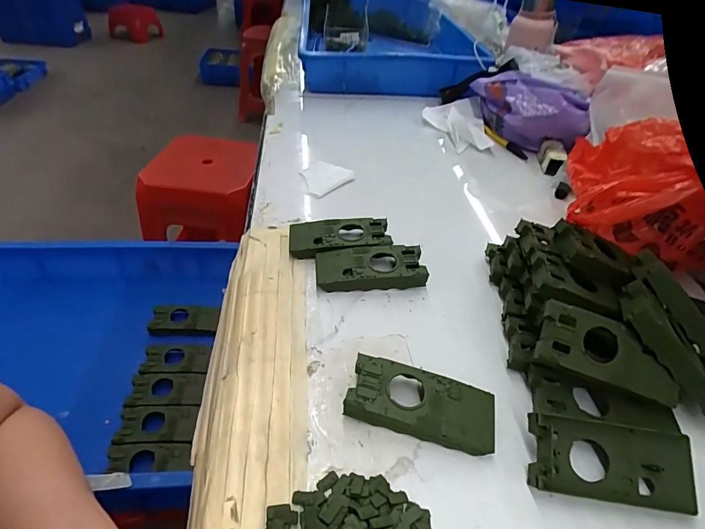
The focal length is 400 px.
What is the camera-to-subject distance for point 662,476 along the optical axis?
0.265 metres

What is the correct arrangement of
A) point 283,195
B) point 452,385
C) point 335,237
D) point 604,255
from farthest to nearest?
point 283,195 > point 335,237 > point 604,255 > point 452,385

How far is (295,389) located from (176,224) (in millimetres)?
840

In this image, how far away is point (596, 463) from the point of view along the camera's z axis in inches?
10.67

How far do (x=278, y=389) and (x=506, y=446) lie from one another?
0.166 m

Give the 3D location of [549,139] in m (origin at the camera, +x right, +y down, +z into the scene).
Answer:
(0.292, -0.185, 0.599)

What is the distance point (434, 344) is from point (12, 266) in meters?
0.670

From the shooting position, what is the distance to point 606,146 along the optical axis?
0.416 m

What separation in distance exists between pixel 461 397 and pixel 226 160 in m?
0.880

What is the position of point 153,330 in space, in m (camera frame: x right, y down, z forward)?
(-0.291, 0.097, 0.594)

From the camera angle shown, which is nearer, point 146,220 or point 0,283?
point 0,283

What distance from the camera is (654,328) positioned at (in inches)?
11.14

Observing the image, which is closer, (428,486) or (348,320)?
(428,486)

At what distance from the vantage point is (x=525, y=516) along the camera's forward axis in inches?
9.92

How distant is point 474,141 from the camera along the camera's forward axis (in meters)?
0.617

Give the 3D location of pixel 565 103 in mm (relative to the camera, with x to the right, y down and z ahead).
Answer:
(294, -223, 560)

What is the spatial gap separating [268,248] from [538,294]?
26.3 cm

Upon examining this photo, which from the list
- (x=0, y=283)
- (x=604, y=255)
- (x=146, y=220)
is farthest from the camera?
(x=146, y=220)

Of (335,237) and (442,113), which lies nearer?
(335,237)

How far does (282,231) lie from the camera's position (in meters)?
0.448

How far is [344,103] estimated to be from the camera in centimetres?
75.1

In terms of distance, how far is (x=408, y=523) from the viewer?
0.240 metres

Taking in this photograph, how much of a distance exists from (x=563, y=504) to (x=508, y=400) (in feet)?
0.238
